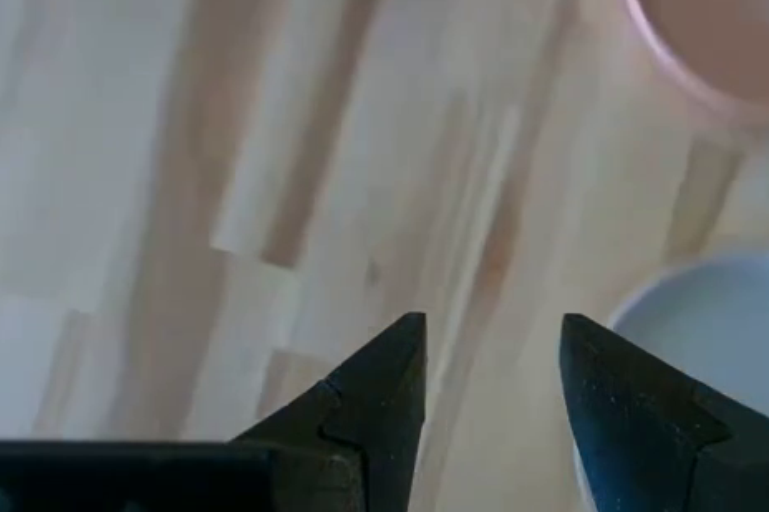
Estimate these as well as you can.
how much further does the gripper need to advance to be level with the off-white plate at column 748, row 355 165 mm
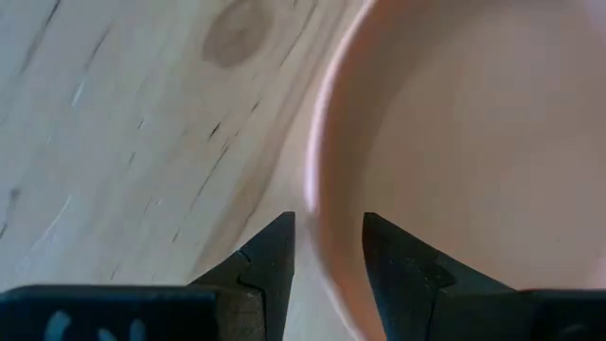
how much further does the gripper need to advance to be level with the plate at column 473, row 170 30 mm
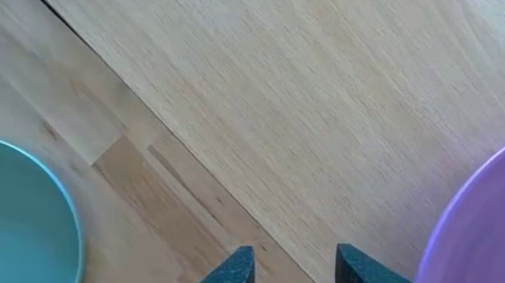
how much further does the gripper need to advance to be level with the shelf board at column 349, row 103 90 mm
